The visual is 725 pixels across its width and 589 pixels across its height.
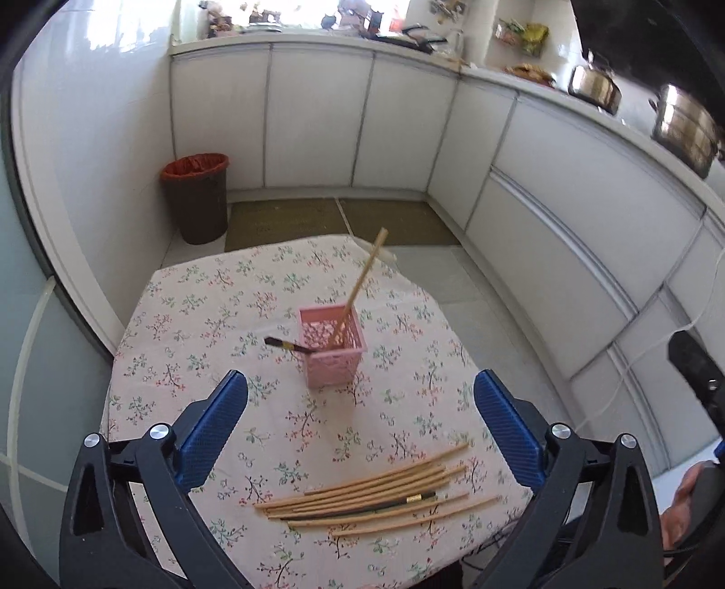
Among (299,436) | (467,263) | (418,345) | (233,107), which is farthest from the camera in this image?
(467,263)

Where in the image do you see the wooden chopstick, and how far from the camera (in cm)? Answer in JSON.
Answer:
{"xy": [356, 288], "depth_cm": 36.3}

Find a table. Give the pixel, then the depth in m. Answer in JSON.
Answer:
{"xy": [190, 308], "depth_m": 0.438}

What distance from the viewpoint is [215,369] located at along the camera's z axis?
373 mm

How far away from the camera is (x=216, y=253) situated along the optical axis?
92.6cm

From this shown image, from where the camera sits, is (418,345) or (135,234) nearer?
(418,345)

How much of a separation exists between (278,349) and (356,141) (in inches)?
40.16

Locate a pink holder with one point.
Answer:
[333,345]

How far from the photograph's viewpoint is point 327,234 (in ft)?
3.608

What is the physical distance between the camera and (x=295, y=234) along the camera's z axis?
1069mm

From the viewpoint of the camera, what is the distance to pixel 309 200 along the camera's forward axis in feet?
4.149

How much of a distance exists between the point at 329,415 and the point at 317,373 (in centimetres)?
6.7

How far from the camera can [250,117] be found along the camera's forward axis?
87.8 cm

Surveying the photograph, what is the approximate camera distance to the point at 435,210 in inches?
54.02

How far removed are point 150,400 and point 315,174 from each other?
1121mm

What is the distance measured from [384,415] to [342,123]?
1.104 metres

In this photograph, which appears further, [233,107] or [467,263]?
[467,263]

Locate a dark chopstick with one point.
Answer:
(288, 347)

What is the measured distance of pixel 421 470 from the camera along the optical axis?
0.320 metres

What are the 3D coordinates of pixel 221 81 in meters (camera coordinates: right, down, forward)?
(-0.535, -0.816, 0.721)

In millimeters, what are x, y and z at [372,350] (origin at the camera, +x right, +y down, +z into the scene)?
(16, 87, 450)
